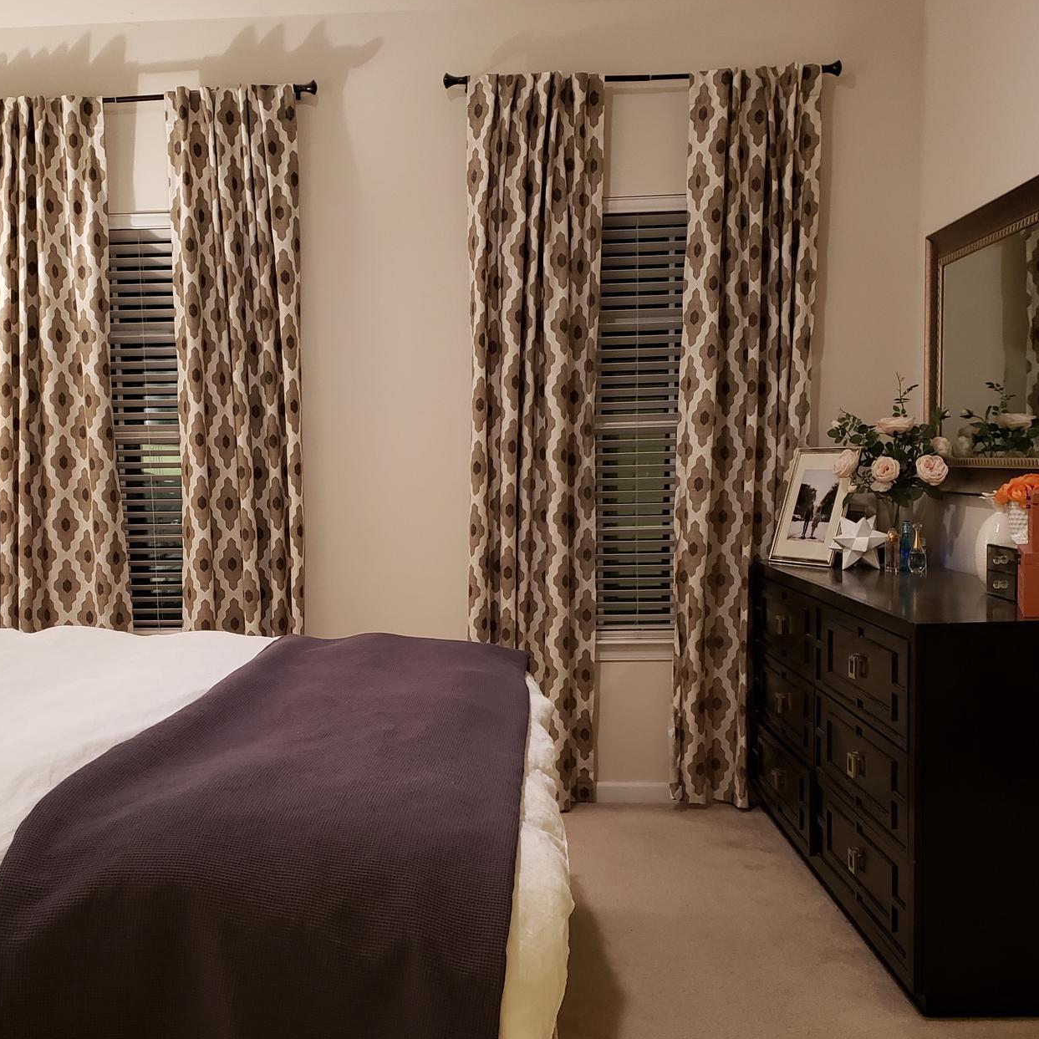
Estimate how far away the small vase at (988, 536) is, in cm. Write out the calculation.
Edges: (997, 505), (982, 580)
Real size ≈ 19.4 cm
Size in the image = √((997 - 982)² + (580 - 505)²) = 76 px
Focal length ≈ 1290 px
Distance from the camera = focal length × real size / size in the image = 1290 × 19.4 / 76 = 329.3 cm
